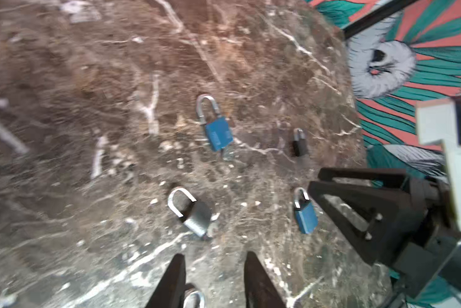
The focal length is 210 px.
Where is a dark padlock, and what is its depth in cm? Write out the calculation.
Pixel: (196, 218)
Endpoints: (169, 193), (209, 226)
Size in pixels = sqrt((209 - 169)^2 + (226 - 193)^2) = 52 px
Actual size ≈ 5.8 cm
Distance = focal length * actual size / size in pixels = 210 * 5.8 / 52 = 23.4 cm
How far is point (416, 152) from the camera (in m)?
0.564
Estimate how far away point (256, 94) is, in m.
0.358
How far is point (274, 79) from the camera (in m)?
0.396
